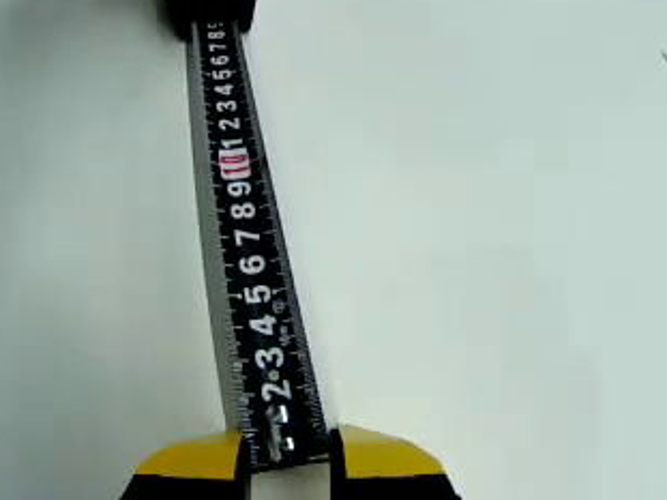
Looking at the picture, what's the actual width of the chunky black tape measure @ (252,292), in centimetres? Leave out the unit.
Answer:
2.3
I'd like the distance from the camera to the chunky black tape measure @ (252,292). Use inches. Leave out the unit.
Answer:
5.3
